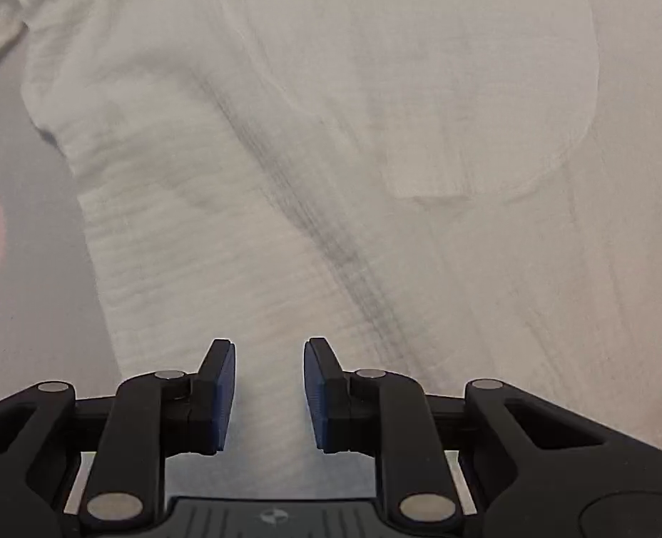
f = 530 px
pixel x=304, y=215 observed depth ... 9.9 inches
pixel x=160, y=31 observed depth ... 10.7 inches
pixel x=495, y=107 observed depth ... 11.6 inches
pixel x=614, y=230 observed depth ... 11.4 inches
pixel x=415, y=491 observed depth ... 2.7 inches
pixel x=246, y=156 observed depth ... 10.1 inches
